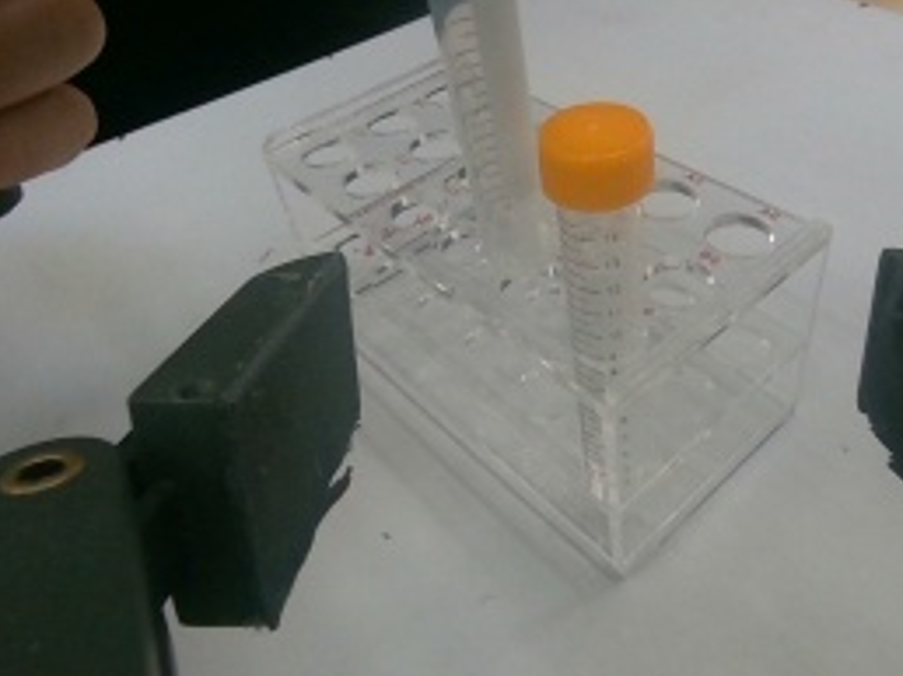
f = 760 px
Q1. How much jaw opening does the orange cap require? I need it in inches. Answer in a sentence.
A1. The span of the orange cap from edge to edge is 0.8 in.

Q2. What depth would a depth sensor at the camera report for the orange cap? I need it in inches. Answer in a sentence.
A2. The distance between the camera and the orange cap comes out to 5.2 in.

